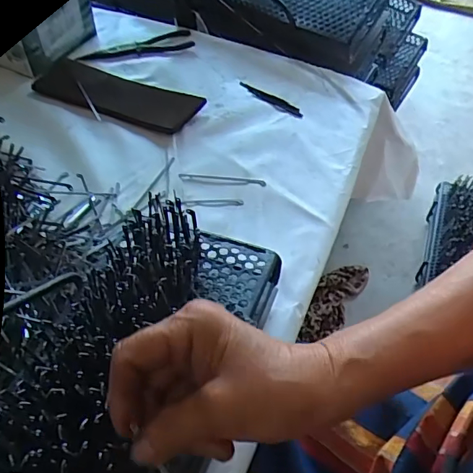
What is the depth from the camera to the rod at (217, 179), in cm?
62.0
